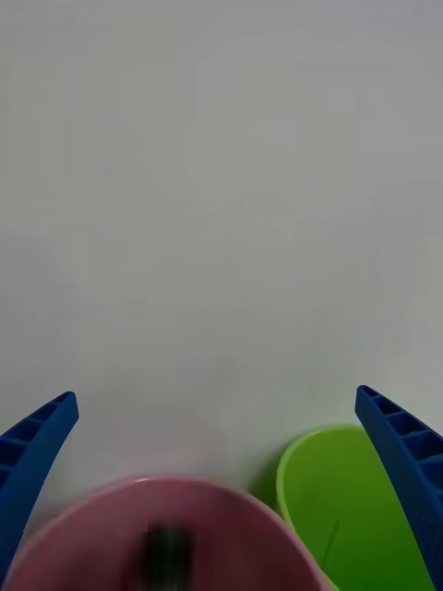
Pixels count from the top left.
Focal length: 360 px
<question>Out of the spot at pixel [183, 211] and the spot at pixel [314, 477], which is closer in?
Options: the spot at pixel [183, 211] | the spot at pixel [314, 477]</question>
<answer>the spot at pixel [183, 211]</answer>
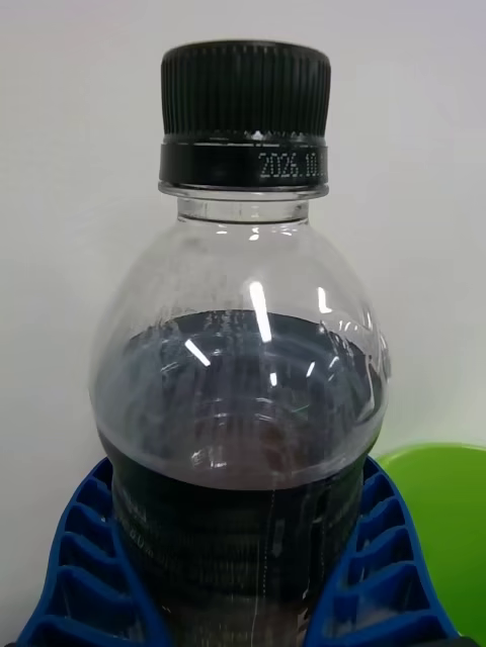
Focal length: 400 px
<question>Out of the spot at pixel [20, 333] and the spot at pixel [384, 96], which is closer in?
Options: the spot at pixel [20, 333] | the spot at pixel [384, 96]</question>
<answer>the spot at pixel [20, 333]</answer>
